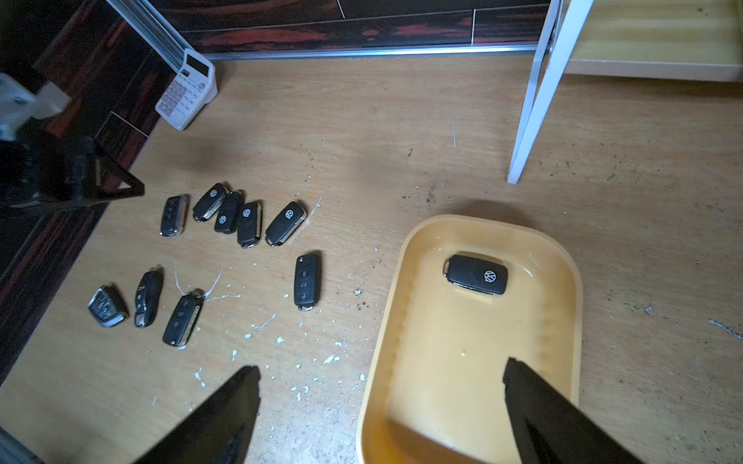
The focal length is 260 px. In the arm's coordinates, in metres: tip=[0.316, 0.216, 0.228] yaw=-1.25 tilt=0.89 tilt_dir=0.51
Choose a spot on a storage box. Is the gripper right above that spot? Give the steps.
Storage box: at (462, 341)
Going straight down, the gripper lands at: (422, 359)
Error right in the picture ≈ 0.045 m
Error up in the picture ≈ 0.018 m
Picture right, in the arm's axes = (cos(yaw), sin(yaw)) = (cos(-1.25), sin(-1.25)) = (0.315, -0.949)
Picture up, in the arm's axes = (-sin(yaw), cos(yaw)) = (0.949, 0.315)
Move = error right · picture right + error up · picture up = 0.045 · (0.315, -0.949) + 0.018 · (0.949, 0.315) = (0.031, -0.037) m
Target = tip + move = (0.316, 0.216) + (0.031, -0.037) = (0.347, 0.179) m
Length of the move = √(0.031² + (-0.037)²) = 0.048 m
Lined up (within 0.02 m)? 0.048 ≥ 0.02, so no
